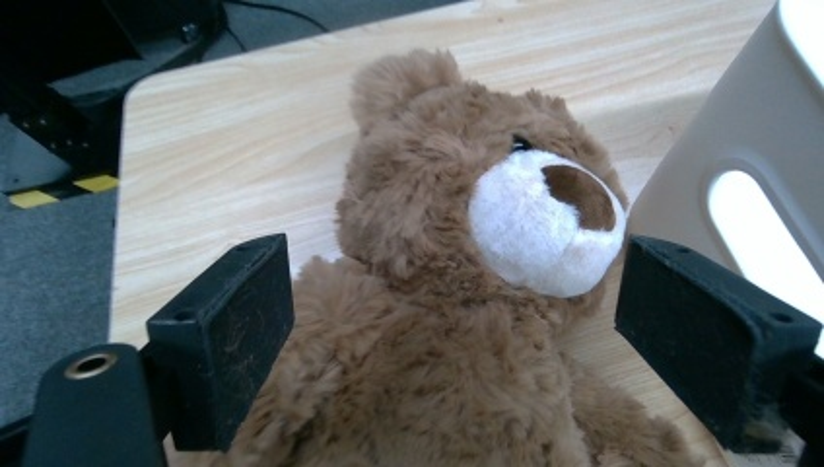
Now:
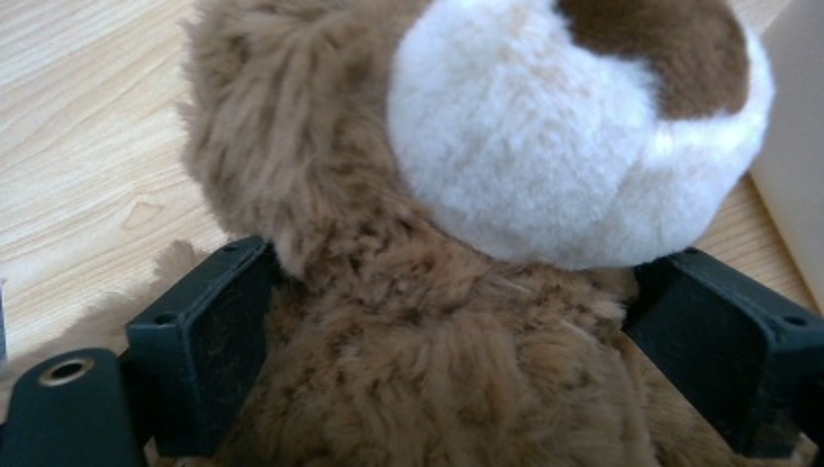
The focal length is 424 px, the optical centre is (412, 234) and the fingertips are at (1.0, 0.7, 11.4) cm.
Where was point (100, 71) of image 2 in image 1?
[212, 150]
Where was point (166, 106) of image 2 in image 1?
[259, 180]
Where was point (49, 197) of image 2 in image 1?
[161, 232]
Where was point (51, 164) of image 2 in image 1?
[166, 209]
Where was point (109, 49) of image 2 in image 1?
[222, 137]
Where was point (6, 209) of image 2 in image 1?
[125, 237]
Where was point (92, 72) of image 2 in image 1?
[206, 151]
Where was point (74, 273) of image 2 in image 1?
[173, 288]
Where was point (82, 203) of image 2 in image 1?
[186, 239]
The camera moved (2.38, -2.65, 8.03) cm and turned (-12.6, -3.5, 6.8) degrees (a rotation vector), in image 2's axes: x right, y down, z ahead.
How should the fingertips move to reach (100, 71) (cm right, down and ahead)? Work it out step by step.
Match in image 1: (212, 150)
Lens distortion: small
Corrected for the turn = (212, 150) rotated by (12.6, 3.5, -6.8) degrees = (217, 76)
Parallax in x = 217 - 100 = 117 px
Pixels from centre = 217 - 412 = -195 px
Depth = (focal length * move right - pixels from centre * move ahead) / parallax = (424 * 2.38 - (-195) * 8.03) / 117 = (1009.12 - (-1565.85)) / 117 = 2574.97 / 117 = 22.0 cm
Right of the camera ≈ -16.4 cm
Down from the camera ≈ -8.6 cm
Offset = (right, down, depth) - fingertips = (-16.4, -8.6, 22.0) - (1.0, 0.7, 11.4) = (-17.4, -9.3, 10.6) cm
If I closed now, would that point be between the fingertips? no
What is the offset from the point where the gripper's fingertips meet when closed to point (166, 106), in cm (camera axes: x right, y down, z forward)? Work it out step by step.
Match in image 1: (259, 180)
Lens distortion: small
Corrected for the turn = (259, 180) rotated by (12.6, 3.5, -6.8) degrees = (270, 101)
Parallax in x = 270 - 166 = 104 px
Pixels from centre = 270 - 412 = -142 px
Depth = (focal length * move right - pixels from centre * move ahead) / parallax = (424 * 2.38 - (-142) * 8.03) / 104 = (1009.12 - (-1140.26)) / 104 = 2149.38 / 104 = 20.7 cm
Right of the camera ≈ -12.2 cm
Down from the camera ≈ -6.3 cm
Offset = (right, down, depth) - fingertips = (-12.2, -6.3, 20.7) - (1.0, 0.7, 11.4) = (-13.2, -7.0, 9.3) cm
If I closed now, would that point be between the fingertips? no
